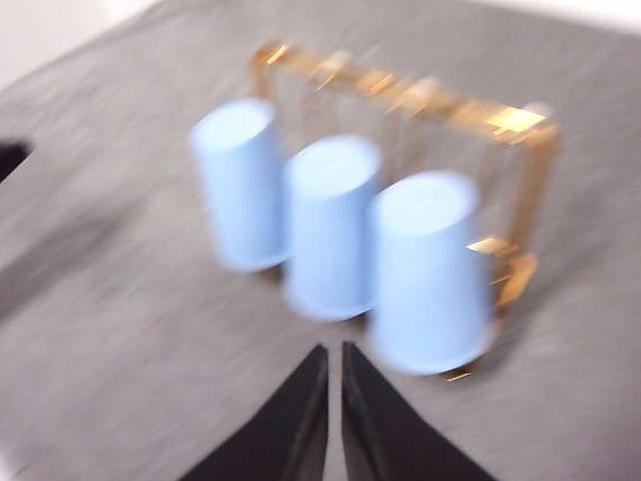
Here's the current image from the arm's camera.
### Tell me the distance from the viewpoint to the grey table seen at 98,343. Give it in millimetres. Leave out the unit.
442

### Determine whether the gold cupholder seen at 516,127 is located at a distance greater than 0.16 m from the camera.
yes

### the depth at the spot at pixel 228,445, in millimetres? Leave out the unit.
80

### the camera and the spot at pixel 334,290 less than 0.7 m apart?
yes

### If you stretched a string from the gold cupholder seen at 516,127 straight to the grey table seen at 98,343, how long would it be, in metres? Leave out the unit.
0.370

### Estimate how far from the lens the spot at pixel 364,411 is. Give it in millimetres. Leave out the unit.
88

